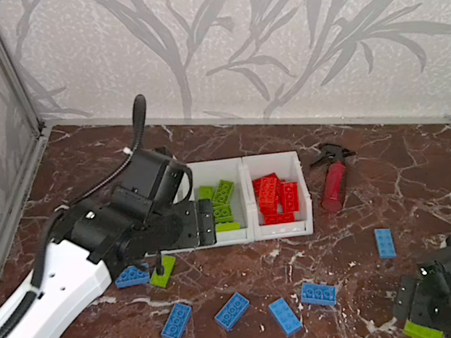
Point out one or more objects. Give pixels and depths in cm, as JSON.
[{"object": "blue lego", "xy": [230, 313], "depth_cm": 89.6}, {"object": "red spray bottle", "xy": [334, 198], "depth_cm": 104.4}, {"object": "blue lego studs up", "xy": [287, 320], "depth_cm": 89.3}]
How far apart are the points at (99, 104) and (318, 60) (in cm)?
55.3
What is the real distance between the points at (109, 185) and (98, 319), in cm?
43.6
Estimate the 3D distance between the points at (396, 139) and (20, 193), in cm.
90.1
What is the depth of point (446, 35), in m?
1.088
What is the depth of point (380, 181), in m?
1.122
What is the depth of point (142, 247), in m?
0.547
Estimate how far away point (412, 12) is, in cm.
104.6
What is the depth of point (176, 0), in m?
1.015
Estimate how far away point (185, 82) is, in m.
1.187
